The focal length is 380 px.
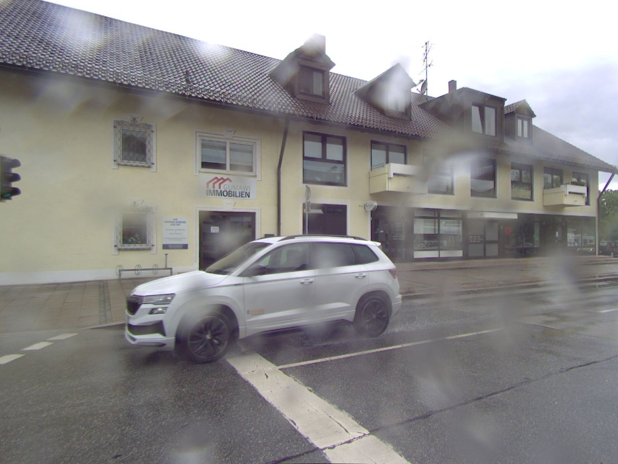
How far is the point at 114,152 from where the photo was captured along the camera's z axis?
12921 millimetres

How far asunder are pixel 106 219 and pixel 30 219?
1973 mm

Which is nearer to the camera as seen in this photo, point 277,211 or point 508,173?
point 277,211

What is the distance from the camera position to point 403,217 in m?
18.5

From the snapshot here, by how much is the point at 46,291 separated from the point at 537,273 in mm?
17776

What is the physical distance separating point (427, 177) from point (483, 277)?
701 cm

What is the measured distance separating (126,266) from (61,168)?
3476 millimetres

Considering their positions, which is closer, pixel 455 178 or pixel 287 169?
pixel 287 169

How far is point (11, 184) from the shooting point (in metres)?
11.7

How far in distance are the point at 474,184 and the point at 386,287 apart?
19521mm

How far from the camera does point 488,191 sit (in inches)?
863

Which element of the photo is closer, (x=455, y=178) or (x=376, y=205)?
(x=376, y=205)

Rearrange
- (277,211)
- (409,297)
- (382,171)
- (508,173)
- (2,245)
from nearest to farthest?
(409,297) → (2,245) → (277,211) → (382,171) → (508,173)

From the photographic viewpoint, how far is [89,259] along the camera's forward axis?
12550 millimetres

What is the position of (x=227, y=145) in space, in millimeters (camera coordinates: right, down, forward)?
(-3188, -3297, 15205)

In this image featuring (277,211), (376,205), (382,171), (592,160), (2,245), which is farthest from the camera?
(592,160)

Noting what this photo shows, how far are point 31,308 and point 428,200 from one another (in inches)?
660

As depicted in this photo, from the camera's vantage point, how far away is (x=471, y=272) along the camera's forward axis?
1513 cm

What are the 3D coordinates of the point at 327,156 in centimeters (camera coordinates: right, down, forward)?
(86, -319, 1685)

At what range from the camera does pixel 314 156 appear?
1606cm

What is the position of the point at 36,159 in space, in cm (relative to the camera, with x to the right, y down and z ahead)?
(-825, -210, 1194)

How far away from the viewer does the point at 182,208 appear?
45.4ft

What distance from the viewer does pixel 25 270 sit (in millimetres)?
11774
